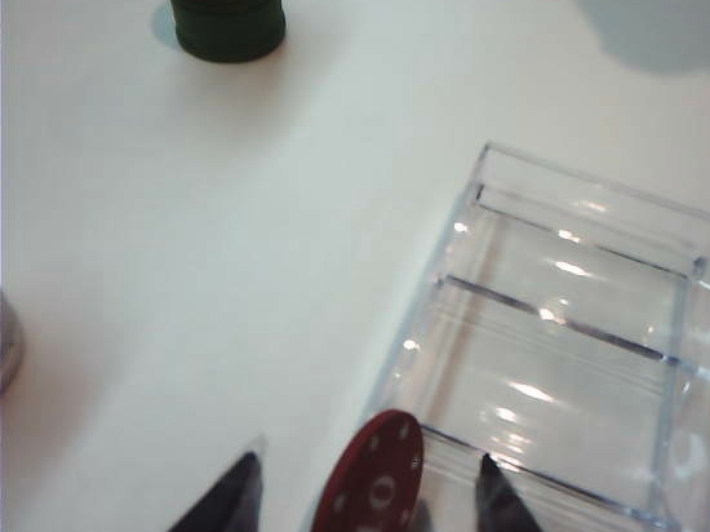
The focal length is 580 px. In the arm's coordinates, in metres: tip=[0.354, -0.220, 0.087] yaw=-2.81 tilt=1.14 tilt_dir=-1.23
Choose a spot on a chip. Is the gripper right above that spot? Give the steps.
Chip: pixel (375, 493)
Spot straight below the gripper: (374, 503)
Error right in the picture ≈ 0.000 m
Error up in the picture ≈ 0.002 m
Picture right, in the arm's axes = (cos(yaw), sin(yaw)) = (cos(-2.81), sin(-2.81)) = (-0.946, -0.326)
Picture up, in the arm's axes = (-sin(yaw), cos(yaw)) = (0.326, -0.946)
Move = error right × picture right + error up × picture up = 0.000 × (-0.946, -0.326) + 0.002 × (0.326, -0.946) = (0.001, -0.002) m
New position = tip + move = (0.354, -0.220) + (0.001, -0.002) = (0.355, -0.222) m
Length of the move = √(0.001² + (-0.002)²) = 0.002 m
Lined up (within 0.02 m)? 0.002 < 0.02, so yes
